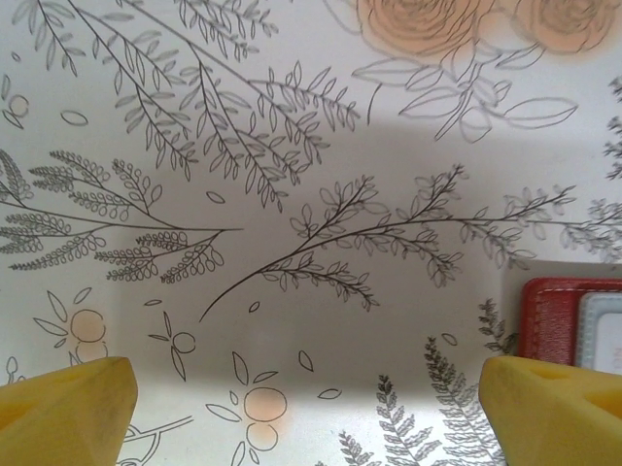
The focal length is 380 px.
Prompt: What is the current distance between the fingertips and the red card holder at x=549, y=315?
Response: 69 mm.

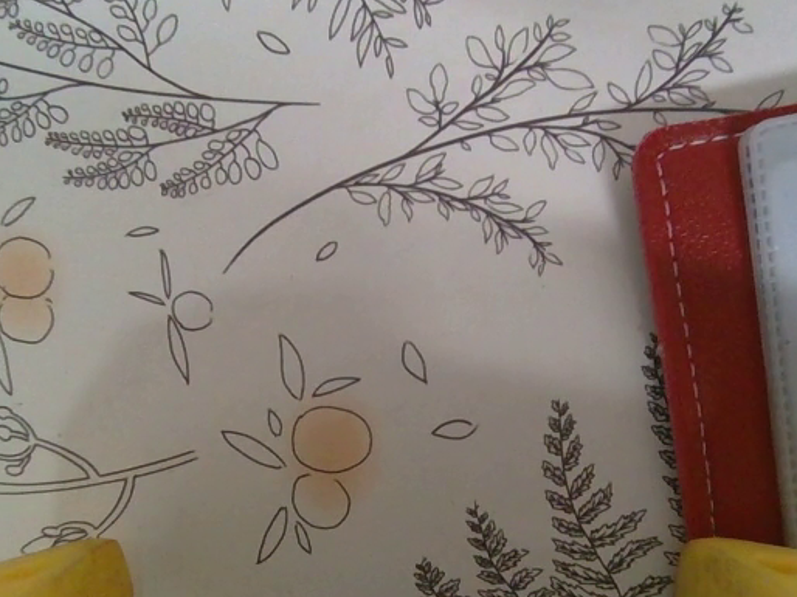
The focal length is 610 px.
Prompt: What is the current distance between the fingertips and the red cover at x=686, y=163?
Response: 71 mm.

